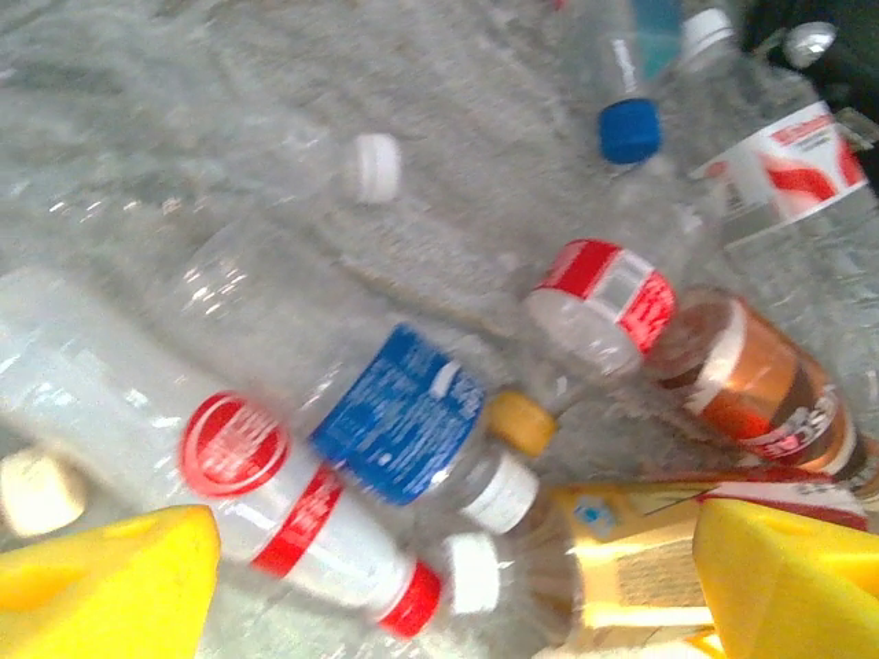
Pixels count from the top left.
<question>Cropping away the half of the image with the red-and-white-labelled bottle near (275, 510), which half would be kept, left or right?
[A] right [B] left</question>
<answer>A</answer>
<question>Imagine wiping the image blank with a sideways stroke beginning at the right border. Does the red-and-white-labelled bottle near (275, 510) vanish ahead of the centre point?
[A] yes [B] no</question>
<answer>B</answer>
